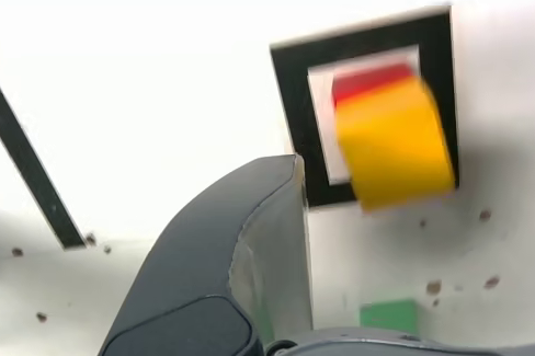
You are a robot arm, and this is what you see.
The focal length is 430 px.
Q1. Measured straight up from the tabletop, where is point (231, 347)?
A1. ~201 mm

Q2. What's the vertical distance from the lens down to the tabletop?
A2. ~247 mm

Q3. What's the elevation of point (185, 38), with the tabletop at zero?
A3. ~0 mm

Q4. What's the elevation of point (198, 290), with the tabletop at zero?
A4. ~189 mm

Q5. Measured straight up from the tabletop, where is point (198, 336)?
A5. ~199 mm

